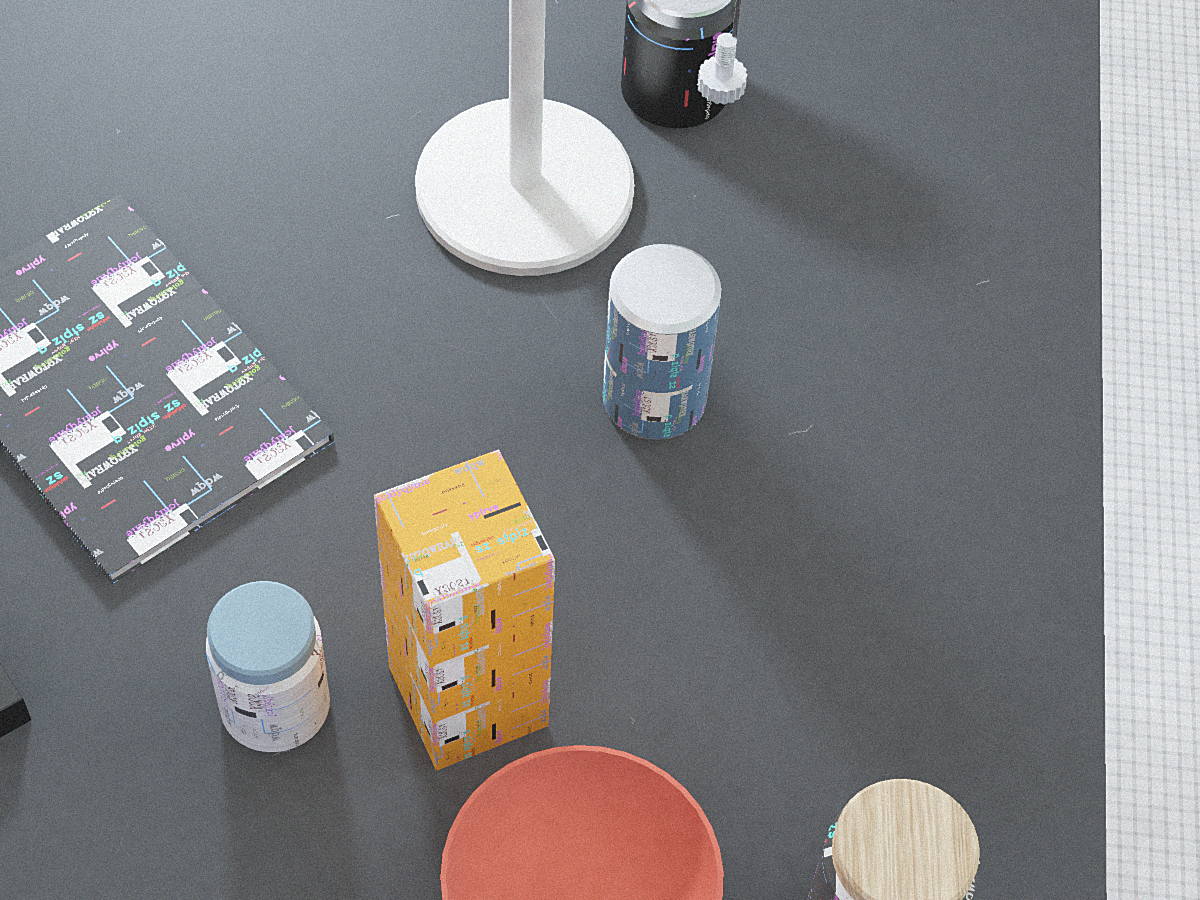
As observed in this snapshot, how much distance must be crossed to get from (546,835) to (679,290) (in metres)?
0.33

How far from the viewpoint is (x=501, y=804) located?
1260 millimetres

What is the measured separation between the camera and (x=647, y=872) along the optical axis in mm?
1267

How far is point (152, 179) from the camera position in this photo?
152.6 cm

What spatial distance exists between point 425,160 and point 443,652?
45.4 centimetres

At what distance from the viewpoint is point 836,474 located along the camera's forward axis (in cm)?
142.0

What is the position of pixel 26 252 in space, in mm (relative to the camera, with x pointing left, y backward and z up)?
(371, -1475, 128)

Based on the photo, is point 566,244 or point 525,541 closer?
point 525,541

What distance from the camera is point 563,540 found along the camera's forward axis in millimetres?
1387

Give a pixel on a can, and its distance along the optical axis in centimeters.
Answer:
(660, 340), 133.4 centimeters

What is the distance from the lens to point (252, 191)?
1524mm

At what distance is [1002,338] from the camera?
1481 mm

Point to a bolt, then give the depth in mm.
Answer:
[723, 73], 1350 mm

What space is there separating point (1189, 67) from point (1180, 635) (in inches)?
32.23

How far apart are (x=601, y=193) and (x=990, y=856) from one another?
0.51 m

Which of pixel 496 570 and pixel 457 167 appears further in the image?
pixel 457 167

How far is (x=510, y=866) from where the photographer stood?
1265 millimetres

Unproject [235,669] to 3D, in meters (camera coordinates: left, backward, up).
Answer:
(0.196, -1.224, -0.118)

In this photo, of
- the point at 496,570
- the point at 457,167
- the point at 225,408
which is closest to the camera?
the point at 496,570
